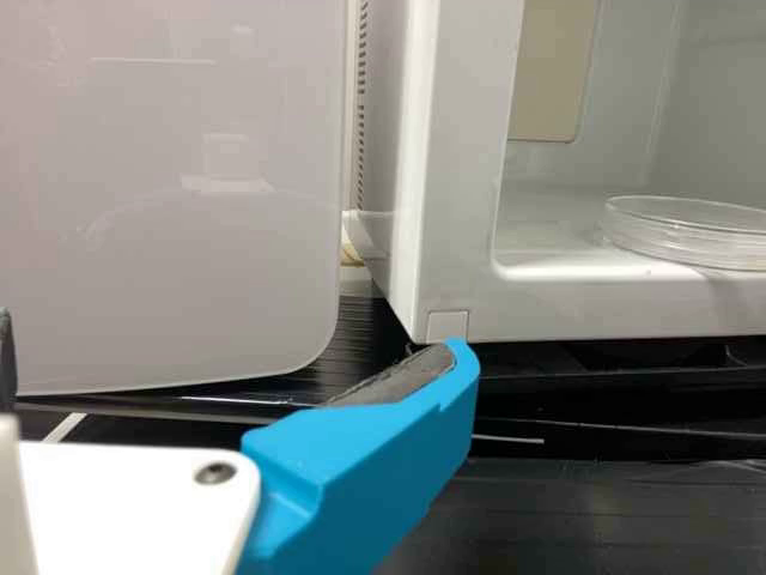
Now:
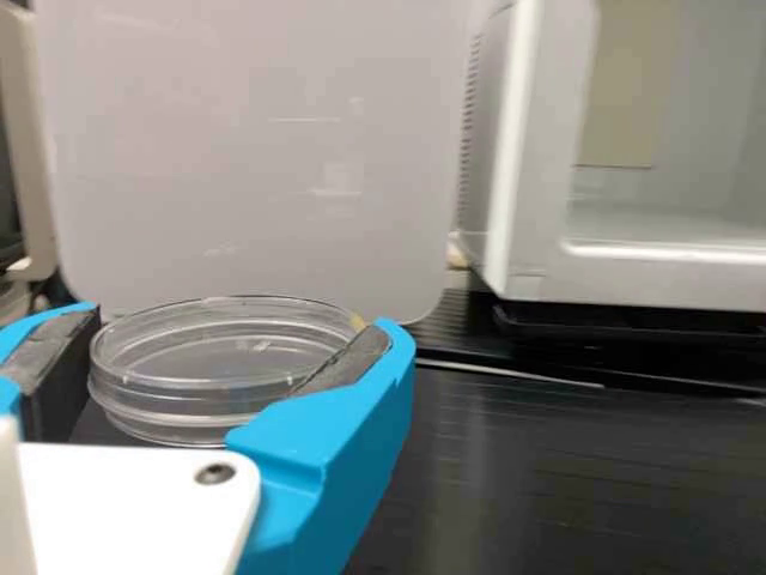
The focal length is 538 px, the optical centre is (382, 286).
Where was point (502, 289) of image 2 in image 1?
[414, 327]
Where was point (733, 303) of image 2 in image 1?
[697, 330]
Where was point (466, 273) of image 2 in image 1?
[366, 276]
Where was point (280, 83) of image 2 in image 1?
[61, 35]
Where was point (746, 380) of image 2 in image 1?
[711, 422]
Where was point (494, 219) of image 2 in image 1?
[400, 231]
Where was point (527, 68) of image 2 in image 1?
[437, 19]
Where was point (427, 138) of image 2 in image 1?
[301, 119]
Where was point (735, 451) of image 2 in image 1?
[732, 561]
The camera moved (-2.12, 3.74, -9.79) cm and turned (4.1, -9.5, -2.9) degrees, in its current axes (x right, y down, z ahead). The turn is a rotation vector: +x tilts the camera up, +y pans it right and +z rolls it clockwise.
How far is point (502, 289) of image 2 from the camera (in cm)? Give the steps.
In image 1: (414, 327)
Lens distortion: small
Corrected for the turn = (414, 327) rotated by (-4.1, 9.5, 2.9) degrees = (503, 371)
Disparity in y = 371 - 289 = 82 px
Pixels from centre = 371 - 286 = 85 px
Depth = (focal length · move down - pixels from centre · move ahead) / disparity = (538 · 3.74 - 85 · (-9.79)) / 82 = (2012.12 - (-832.15)) / 82 = 2844.27 / 82 = 34.7 cm
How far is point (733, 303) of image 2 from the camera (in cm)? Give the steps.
In image 1: (697, 330)
Lens distortion: small
Corrected for the turn = (697, 330) rotated by (-4.1, 9.5, 2.9) degrees = (831, 398)
Disparity in x = 831 - 733 = 98 px
Pixels from centre = 831 - 382 = 449 px
Depth = (focal length · move right - pixels from centre · move ahead) / disparity = (538 · (-2.12) - 449 · (-9.79)) / 98 = (-1140.56 - (-4395.71)) / 98 = 3255.15 / 98 = 33.2 cm
